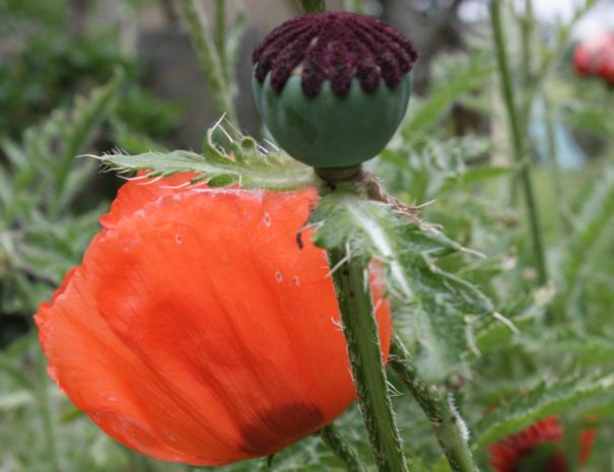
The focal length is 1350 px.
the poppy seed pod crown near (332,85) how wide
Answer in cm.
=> 3
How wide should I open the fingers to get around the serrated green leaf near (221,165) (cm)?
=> 1
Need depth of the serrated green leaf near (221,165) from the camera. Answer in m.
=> 0.24
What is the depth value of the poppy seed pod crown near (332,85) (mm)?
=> 223
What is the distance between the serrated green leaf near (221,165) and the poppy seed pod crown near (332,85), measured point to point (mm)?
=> 29
